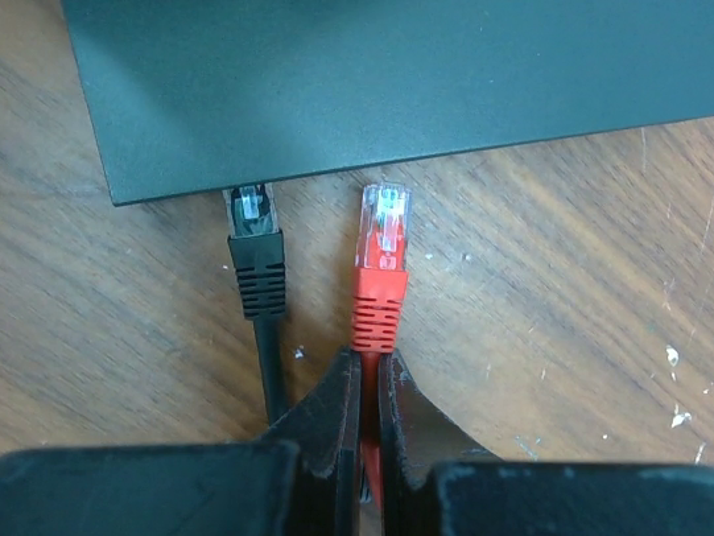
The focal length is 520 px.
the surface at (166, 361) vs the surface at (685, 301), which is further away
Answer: The surface at (685, 301)
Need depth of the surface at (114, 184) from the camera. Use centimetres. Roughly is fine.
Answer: Roughly 11 cm
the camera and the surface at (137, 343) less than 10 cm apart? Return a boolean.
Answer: False
